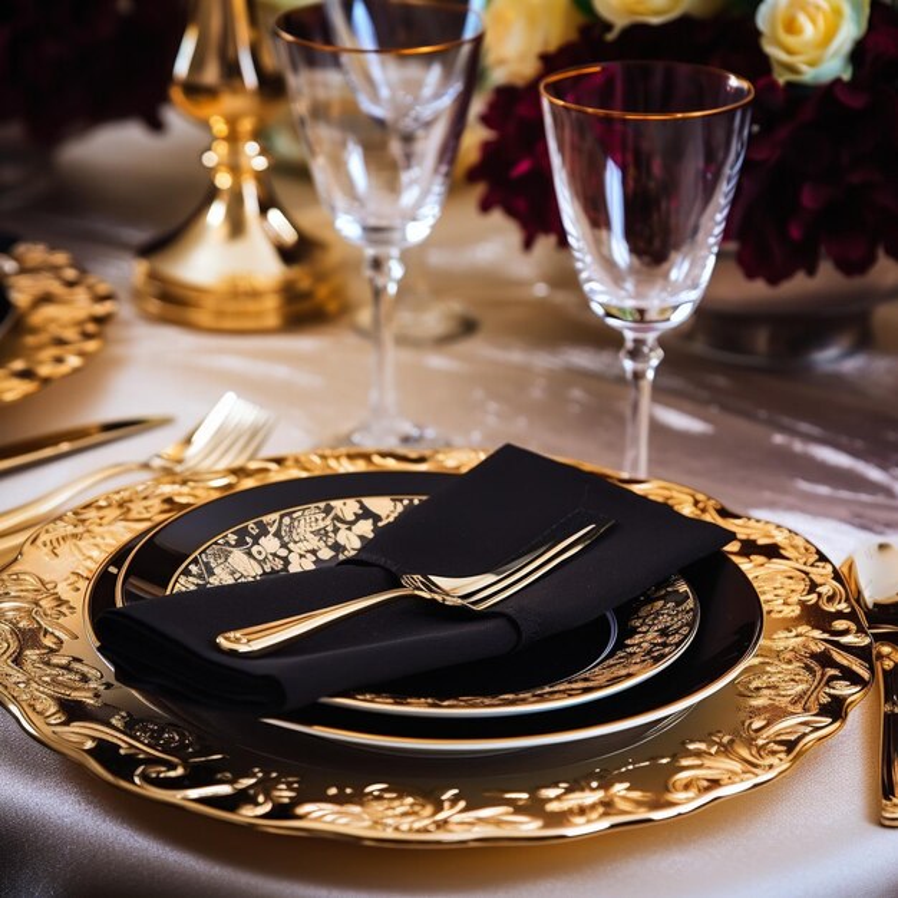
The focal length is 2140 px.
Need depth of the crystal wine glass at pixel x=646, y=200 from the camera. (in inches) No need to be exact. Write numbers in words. Thirty-six inches
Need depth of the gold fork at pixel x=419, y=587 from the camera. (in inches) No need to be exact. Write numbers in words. Thirty-one inches
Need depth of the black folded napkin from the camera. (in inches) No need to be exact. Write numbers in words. Thirty inches
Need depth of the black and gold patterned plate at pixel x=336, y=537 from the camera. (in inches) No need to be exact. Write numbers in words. Thirty-four inches
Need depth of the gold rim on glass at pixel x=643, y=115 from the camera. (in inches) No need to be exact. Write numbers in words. Thirty-four inches
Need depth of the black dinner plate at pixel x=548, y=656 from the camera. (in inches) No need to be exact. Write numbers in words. Thirty-one inches
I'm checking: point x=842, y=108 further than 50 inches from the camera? No
